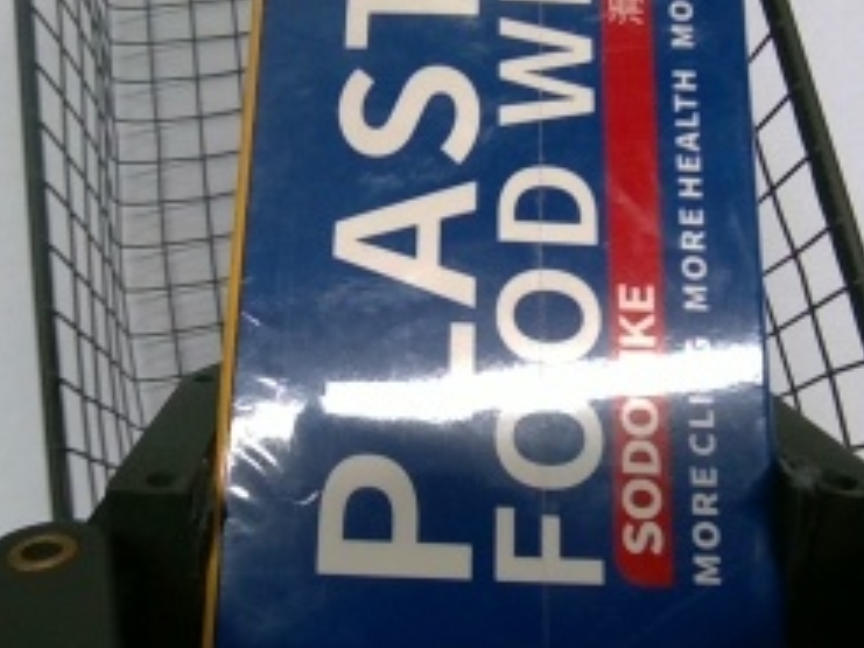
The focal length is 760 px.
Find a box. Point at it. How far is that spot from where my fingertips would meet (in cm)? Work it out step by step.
Where the fingertips would meet: pixel (452, 416), depth ≈ 11.2 cm
Box: pixel (494, 646), depth ≈ 7.1 cm
Forward = object depth − fingertip depth = 7.1 − 11.2 = -4.1 cm
Right of the fingertips ≈ 0.0 cm
Down from the fingertips ≈ 2.1 cm
Distance = √(forward² + right² + down²) = √((-4.1)² + 0.0² + 2.1²) = 4.6 cm
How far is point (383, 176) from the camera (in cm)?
8.1
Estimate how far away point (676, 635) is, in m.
0.071
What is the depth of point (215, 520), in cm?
7.5
